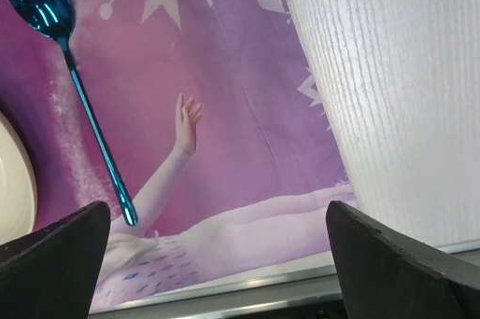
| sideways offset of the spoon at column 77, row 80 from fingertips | 10.2 centimetres to the left |
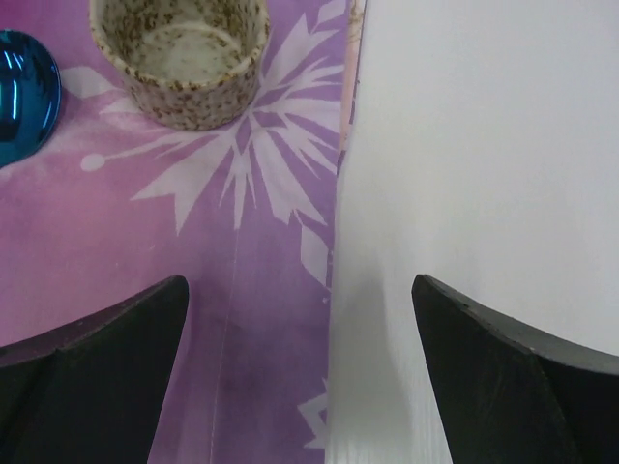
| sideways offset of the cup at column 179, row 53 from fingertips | 6.1 centimetres to the left |
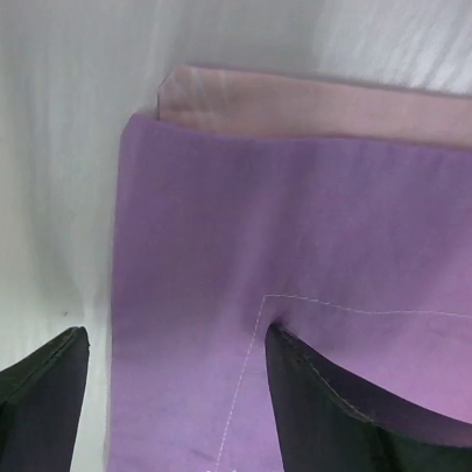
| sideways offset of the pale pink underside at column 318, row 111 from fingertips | 3.2 centimetres to the right |
